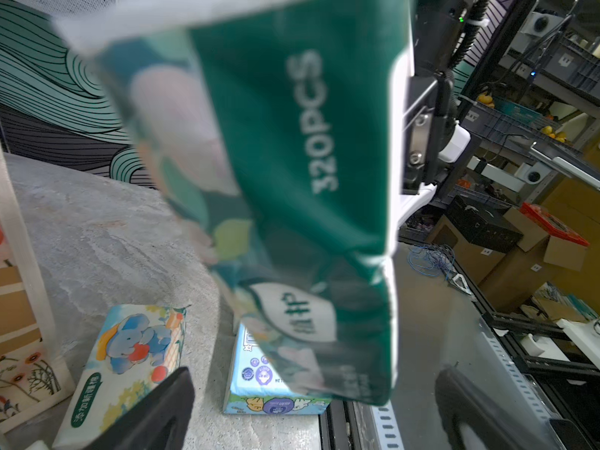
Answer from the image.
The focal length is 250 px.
| tool tip to the white-blue floral pack at (258,391) (millimeters) | 262 |
